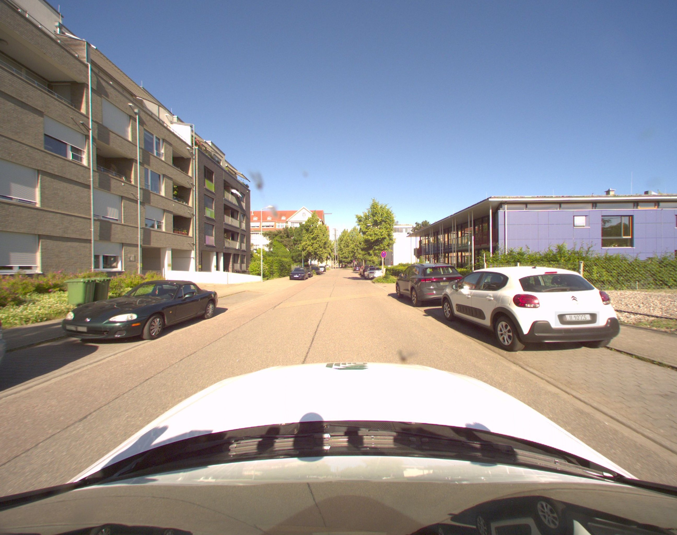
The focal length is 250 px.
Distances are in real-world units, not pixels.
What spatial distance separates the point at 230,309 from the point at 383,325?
6.14m

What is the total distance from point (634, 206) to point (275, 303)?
102ft

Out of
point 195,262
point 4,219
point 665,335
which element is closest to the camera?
point 665,335

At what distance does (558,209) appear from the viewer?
2185 centimetres

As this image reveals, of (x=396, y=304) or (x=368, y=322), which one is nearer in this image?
(x=368, y=322)

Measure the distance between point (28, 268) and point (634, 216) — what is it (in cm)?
4152

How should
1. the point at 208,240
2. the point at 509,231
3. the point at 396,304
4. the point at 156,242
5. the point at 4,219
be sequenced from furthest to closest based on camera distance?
1. the point at 208,240
2. the point at 509,231
3. the point at 156,242
4. the point at 4,219
5. the point at 396,304

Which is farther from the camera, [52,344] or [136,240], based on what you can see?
[136,240]

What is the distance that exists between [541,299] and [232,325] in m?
7.04

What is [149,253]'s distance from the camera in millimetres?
24398

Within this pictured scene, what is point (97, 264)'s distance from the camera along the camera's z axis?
50.7ft

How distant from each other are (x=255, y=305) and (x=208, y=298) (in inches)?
103

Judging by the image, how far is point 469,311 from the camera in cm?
587

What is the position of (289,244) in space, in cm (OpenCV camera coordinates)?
(-1164, -458, 5466)

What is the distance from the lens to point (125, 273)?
15723 millimetres

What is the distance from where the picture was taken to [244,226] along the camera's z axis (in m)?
36.9

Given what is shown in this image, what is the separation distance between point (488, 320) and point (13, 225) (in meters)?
18.7

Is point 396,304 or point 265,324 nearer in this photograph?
point 265,324

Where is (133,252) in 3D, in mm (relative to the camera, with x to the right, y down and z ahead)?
(-14618, -940, 17668)

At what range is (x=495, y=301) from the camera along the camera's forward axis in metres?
4.86

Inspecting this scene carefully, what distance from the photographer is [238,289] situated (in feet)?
55.3

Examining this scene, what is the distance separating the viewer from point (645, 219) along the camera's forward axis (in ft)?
71.4

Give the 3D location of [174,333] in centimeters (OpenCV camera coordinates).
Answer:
(-414, 163, 622)
